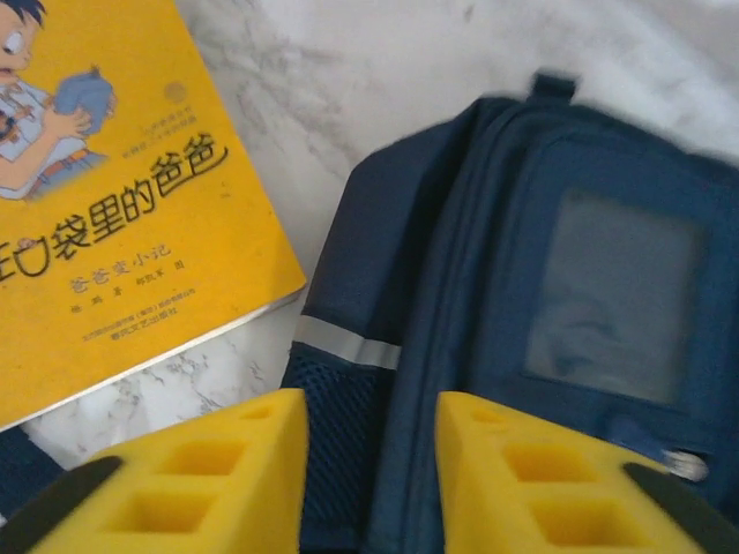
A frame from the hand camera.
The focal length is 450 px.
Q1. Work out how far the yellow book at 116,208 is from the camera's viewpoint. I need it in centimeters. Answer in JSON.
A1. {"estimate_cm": 19}

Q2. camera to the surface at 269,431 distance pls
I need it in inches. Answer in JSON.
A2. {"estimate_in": 3}

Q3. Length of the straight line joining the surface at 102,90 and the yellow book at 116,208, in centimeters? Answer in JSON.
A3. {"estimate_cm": 5}

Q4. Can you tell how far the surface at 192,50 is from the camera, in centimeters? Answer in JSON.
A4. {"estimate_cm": 21}

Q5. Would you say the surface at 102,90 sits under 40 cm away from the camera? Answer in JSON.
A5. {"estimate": true}

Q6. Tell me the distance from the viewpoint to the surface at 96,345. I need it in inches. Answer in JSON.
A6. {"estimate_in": 7}

